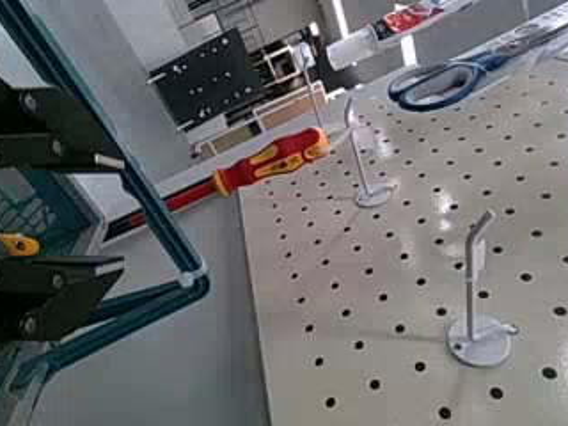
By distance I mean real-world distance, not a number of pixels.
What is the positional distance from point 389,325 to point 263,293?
0.11 meters

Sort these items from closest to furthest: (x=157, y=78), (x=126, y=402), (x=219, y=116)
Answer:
(x=126, y=402) < (x=157, y=78) < (x=219, y=116)

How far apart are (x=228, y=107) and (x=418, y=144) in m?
4.65

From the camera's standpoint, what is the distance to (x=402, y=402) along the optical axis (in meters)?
0.22

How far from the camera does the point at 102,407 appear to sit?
0.34 m

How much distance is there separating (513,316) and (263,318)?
173 mm

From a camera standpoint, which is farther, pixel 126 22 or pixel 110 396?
pixel 126 22

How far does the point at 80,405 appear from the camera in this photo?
35.7 centimetres

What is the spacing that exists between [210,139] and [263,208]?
16.549 feet

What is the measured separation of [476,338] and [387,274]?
0.262ft

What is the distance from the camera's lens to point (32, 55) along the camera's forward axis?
6.19 inches

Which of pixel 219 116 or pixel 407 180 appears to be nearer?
pixel 407 180

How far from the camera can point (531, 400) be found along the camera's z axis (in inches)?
7.61

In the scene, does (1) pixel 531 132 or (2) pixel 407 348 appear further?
(1) pixel 531 132

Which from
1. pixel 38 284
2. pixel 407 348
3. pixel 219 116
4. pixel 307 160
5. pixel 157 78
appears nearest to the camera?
pixel 38 284

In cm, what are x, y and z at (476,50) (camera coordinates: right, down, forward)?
(16.7, -14.1, 33.2)

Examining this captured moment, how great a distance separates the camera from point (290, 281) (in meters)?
0.33

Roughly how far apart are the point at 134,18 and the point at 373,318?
5148mm

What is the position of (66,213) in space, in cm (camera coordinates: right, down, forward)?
(-19.7, 0.1, 34.6)

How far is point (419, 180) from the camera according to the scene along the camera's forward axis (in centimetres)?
36.3

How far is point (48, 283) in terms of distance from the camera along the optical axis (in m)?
0.11

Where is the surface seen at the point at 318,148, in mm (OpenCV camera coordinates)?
(28, -53, 314)

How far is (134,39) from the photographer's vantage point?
4.50 m
